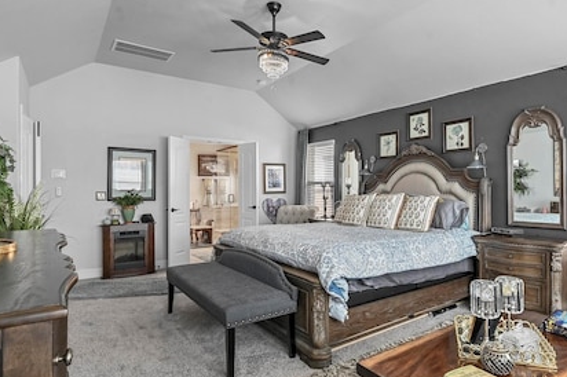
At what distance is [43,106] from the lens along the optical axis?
5759 mm

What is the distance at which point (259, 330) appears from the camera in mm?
3456

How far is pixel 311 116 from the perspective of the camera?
6.92 meters

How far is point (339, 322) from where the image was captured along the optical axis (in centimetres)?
290

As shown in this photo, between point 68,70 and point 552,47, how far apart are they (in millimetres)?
6008

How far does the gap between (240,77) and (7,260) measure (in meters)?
5.32

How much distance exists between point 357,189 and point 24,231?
4.54m

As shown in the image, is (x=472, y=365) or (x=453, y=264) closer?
(x=472, y=365)

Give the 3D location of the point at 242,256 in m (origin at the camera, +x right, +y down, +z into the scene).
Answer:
(-0.35, 0.63, 3.61)

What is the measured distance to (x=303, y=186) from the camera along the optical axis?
7.37 metres

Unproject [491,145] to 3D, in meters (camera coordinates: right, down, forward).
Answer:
(2.42, -0.50, 4.19)

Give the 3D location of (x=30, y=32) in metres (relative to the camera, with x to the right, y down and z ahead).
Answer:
(-2.33, -1.47, 4.01)

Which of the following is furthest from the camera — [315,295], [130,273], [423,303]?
[130,273]

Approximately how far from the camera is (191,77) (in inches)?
256

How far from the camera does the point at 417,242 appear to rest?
3.48 metres

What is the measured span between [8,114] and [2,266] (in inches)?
146

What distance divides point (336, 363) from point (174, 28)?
153 inches

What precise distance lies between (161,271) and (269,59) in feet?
13.1

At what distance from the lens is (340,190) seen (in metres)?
6.48

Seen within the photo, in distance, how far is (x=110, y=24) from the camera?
15.0 ft

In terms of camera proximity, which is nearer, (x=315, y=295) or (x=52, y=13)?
(x=315, y=295)

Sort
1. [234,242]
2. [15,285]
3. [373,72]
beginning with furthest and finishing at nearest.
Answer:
[373,72] → [234,242] → [15,285]

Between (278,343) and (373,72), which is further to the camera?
(373,72)
